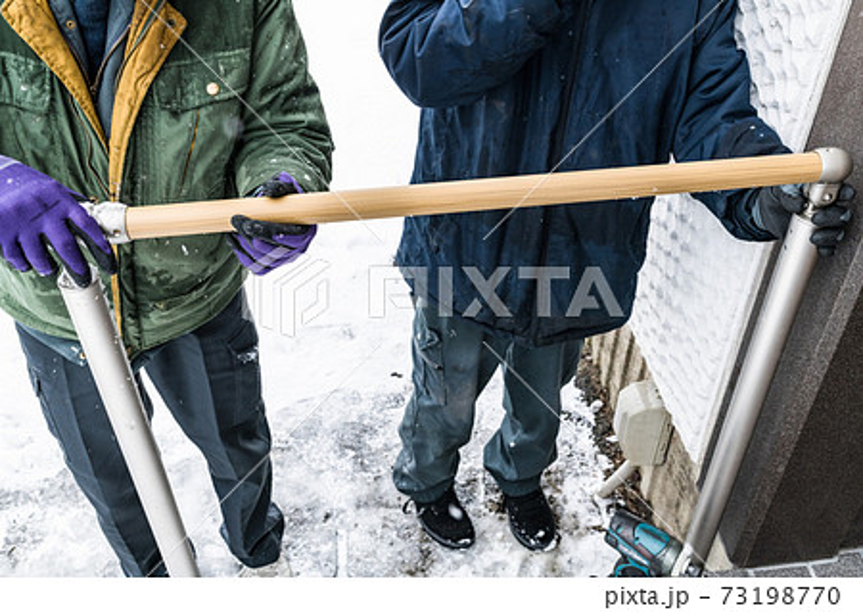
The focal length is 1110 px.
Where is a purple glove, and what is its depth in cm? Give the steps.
Position in the image: (271, 235)
Edge pixels: (254, 273), (292, 177)
Apparent size = √((292 - 254)² + (273 - 177)²) = 103 px
Real size ≈ 15.9 cm
Depth = focal length × real size / apparent size = 1110 × 15.9 / 103 = 171.3 cm
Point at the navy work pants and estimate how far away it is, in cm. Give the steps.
Position in the image: (202, 415)
Edge pixels: (20, 338), (282, 518)
Apparent size = √((282 - 20)² + (518 - 338)²) = 318 px
Real size ≈ 59.9 cm
Depth = focal length × real size / apparent size = 1110 × 59.9 / 318 = 209.1 cm
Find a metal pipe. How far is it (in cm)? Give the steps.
Position in the image: (760, 361)
Edge pixels: (687, 572), (837, 150)
Apparent size = √((837 - 687)² + (572 - 150)²) = 448 px
Real size ≈ 74.1 cm
Depth = focal length × real size / apparent size = 1110 × 74.1 / 448 = 183.6 cm
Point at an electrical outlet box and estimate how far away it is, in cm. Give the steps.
Position in the image: (643, 424)
Edge pixels: (637, 382), (649, 465)
Apparent size = √((649 - 637)² + (465 - 382)²) = 84 px
Real size ≈ 18.5 cm
Depth = focal length × real size / apparent size = 1110 × 18.5 / 84 = 244.5 cm
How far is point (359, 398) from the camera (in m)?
2.842
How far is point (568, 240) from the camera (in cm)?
197.2
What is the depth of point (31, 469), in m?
2.659
